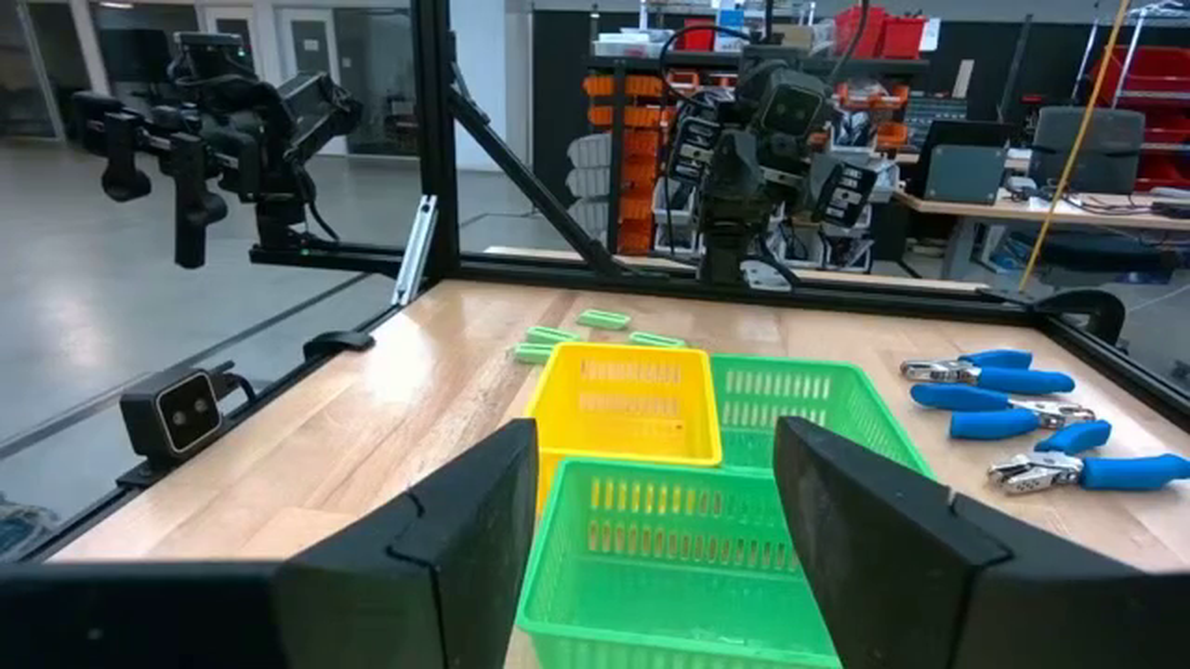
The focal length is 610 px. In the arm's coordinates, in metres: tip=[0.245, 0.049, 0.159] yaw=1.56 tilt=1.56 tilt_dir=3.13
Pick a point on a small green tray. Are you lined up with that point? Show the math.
Small green tray: at (770, 389)
Spot straight below the gripper: below the image
Gap right in the image ≈ 0.124 m
Gap up in the image ≈ 0.308 m
Image right, in the arm's axes = (cos(yaw), sin(yaw)) = (cos(1.56), sin(1.56)) = (0.011, 1.000)
Image up, in the arm's axes = (-sin(yaw), cos(yaw)) = (-1.000, 0.011)
Move = gap right · image right + gap up · image up = 0.124 · (0.011, 1.000) + 0.308 · (-1.000, 0.011) = (-0.307, 0.127) m
New position = tip + move = (0.245, 0.049) + (-0.307, 0.127) = (-0.062, 0.176) m
Distance to move = √((-0.307)² + 0.127²) = 0.332 m
Lined up (within 0.02 m)? 0.332 ≥ 0.02, so no
